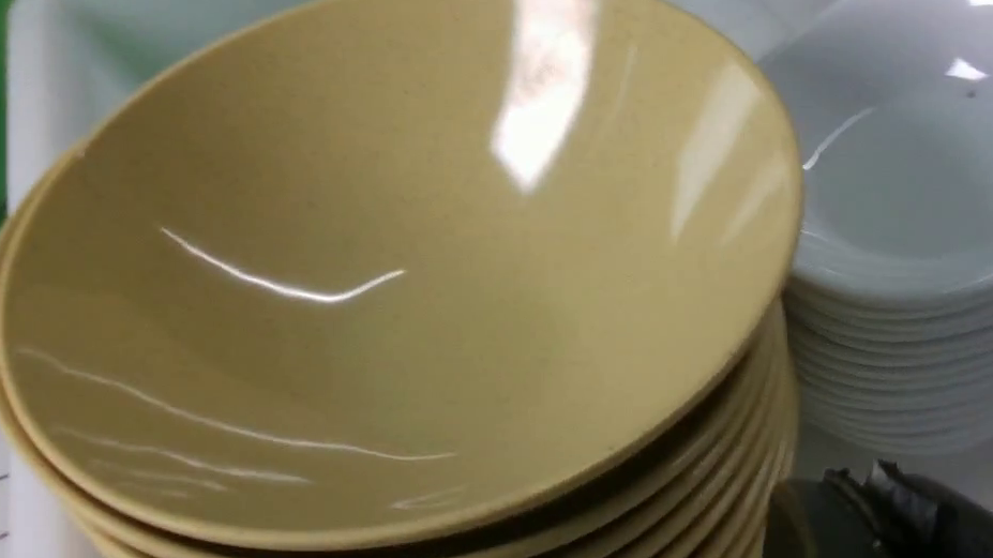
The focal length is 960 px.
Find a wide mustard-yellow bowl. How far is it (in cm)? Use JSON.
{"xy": [394, 262], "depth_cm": 34.8}
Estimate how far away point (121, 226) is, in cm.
30.4
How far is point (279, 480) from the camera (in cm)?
26.9
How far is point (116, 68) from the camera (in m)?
0.539
